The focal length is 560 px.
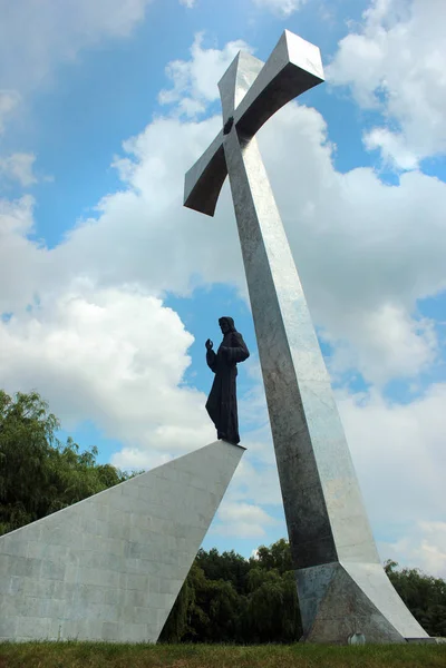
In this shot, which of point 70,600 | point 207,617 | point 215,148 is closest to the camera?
point 70,600

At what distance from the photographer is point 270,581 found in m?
28.0

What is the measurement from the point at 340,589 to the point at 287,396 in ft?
9.82

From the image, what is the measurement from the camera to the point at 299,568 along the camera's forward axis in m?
8.27

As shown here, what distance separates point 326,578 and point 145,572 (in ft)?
8.64

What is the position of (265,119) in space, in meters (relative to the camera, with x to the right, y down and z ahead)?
(0.96, -4.78, 12.41)

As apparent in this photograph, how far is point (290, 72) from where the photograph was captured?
37.1 feet

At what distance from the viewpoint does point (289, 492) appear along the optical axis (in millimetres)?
8789

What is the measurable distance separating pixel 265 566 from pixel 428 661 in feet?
102

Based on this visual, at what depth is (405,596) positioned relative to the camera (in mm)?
30547

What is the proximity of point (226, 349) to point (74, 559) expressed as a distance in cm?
486

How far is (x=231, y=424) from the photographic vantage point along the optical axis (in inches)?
401

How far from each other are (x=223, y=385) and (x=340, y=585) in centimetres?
442

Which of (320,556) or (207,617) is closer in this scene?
(320,556)

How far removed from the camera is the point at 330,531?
307 inches

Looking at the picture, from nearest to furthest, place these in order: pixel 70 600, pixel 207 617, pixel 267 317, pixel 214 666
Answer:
pixel 214 666 → pixel 70 600 → pixel 267 317 → pixel 207 617

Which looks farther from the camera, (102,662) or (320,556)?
(320,556)

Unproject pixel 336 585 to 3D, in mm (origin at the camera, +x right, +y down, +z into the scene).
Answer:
(1513, 3362, 7449)

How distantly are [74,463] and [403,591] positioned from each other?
21137 millimetres

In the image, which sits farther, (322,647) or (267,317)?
(267,317)

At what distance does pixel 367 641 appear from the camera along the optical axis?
675cm

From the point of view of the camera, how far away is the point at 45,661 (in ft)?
18.0

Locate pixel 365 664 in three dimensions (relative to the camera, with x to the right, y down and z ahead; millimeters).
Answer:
(1294, 3009, 5070)
